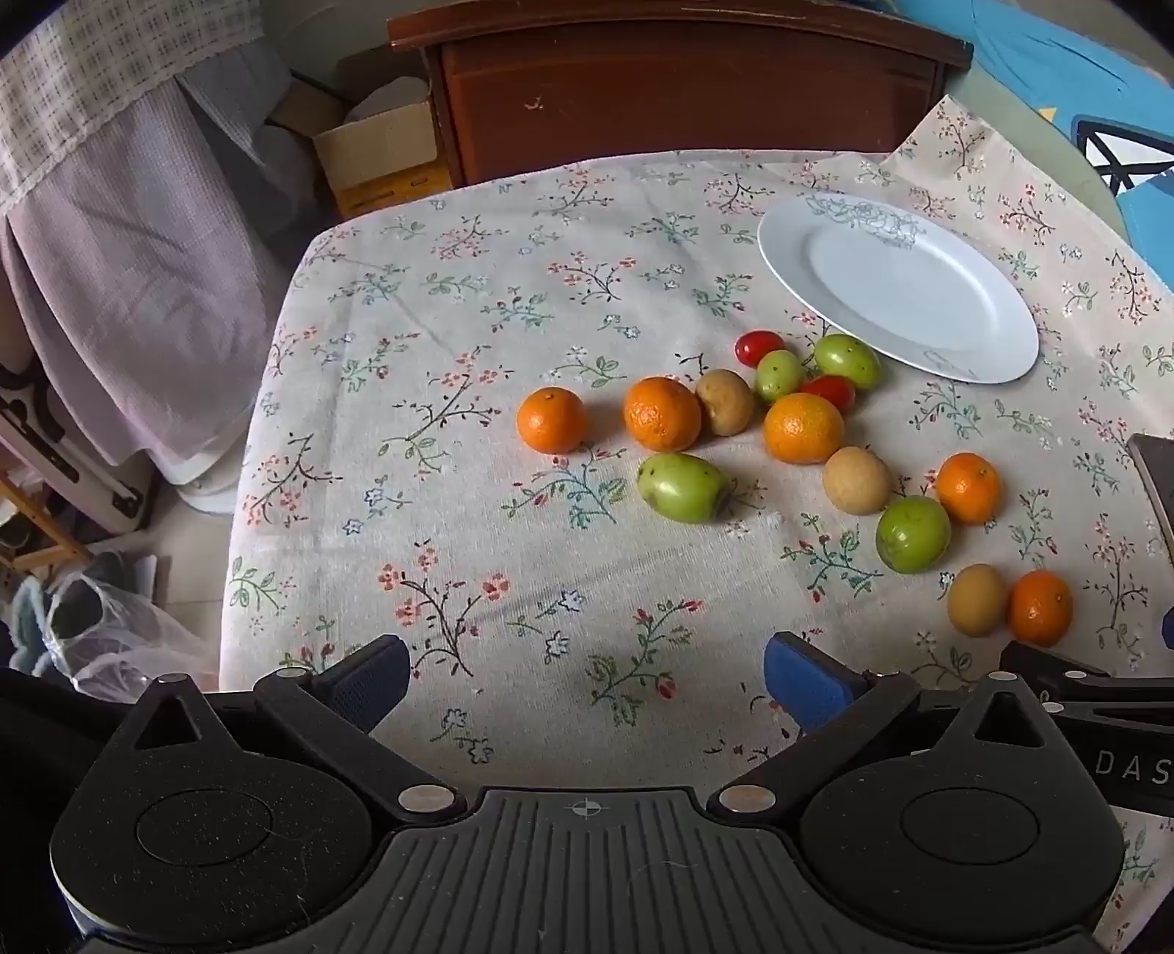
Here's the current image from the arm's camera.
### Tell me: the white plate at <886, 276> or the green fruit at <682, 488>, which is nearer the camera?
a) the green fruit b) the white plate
a)

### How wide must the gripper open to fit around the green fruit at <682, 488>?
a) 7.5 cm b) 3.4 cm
b)

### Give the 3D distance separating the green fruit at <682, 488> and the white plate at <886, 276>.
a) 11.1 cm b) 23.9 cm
b)

